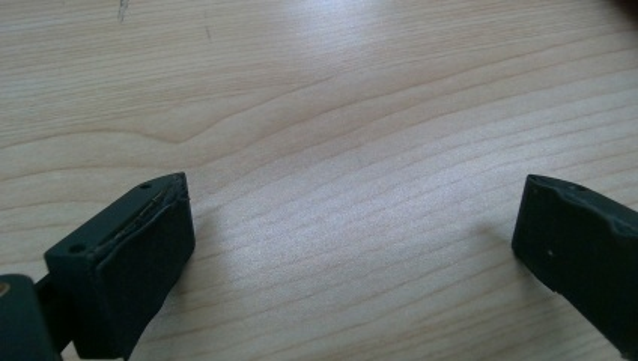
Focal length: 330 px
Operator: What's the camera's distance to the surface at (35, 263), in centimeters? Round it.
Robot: 9
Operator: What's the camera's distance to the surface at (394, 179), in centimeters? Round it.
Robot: 10
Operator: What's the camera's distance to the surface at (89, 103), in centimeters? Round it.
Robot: 12
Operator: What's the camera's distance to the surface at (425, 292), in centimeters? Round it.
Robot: 9
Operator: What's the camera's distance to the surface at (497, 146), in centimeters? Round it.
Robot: 11
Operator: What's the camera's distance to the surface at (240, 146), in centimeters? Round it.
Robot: 11
